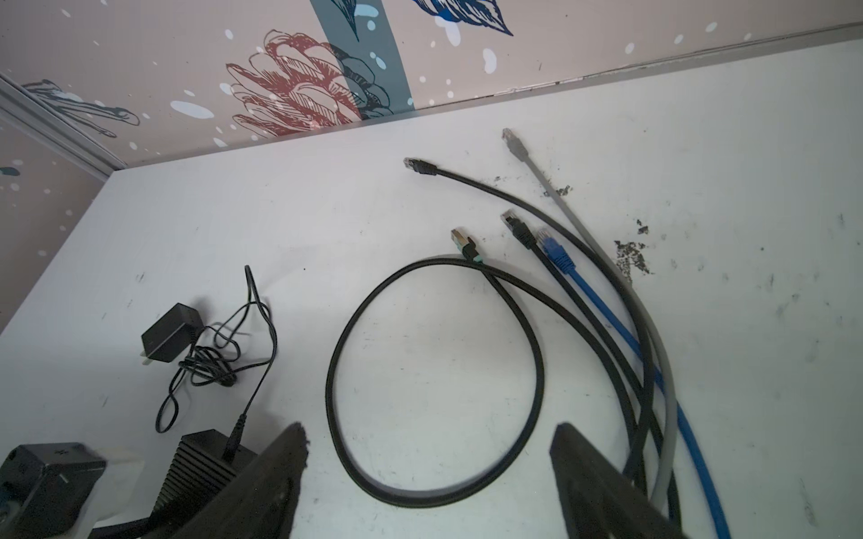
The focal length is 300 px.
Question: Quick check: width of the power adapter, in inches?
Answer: 1.6

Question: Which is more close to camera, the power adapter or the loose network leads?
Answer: loose network leads

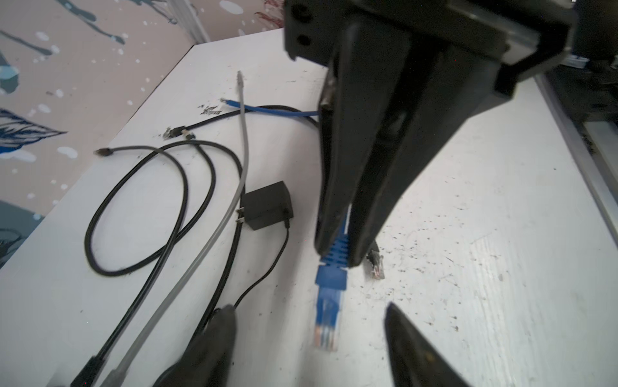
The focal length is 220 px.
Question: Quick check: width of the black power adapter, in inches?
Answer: 2.2

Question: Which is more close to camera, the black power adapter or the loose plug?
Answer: loose plug

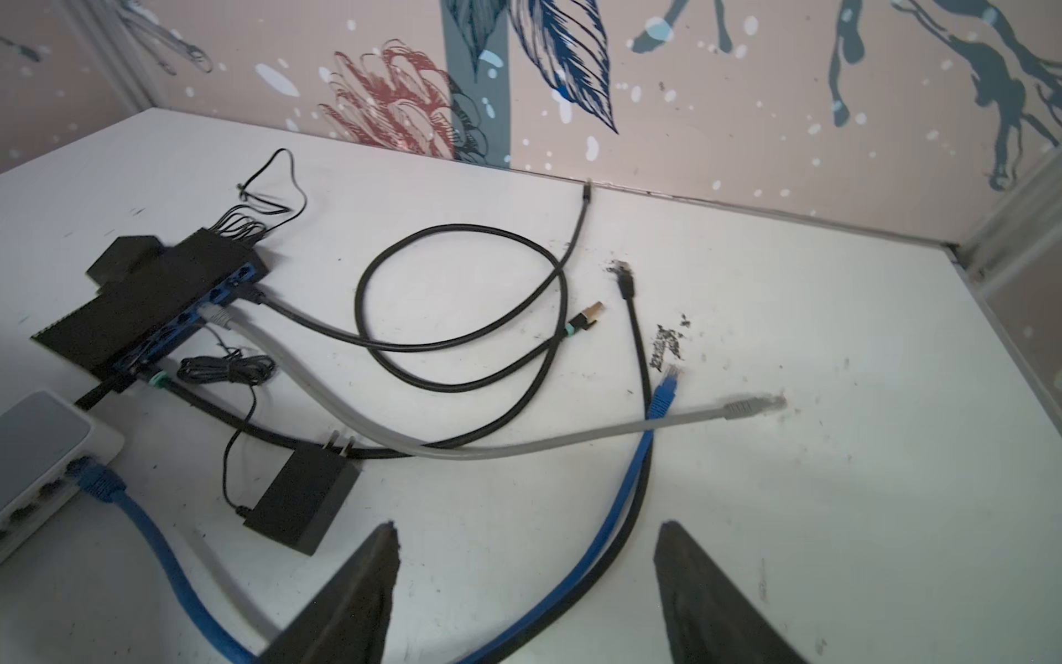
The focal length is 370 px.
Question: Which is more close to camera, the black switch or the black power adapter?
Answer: black power adapter

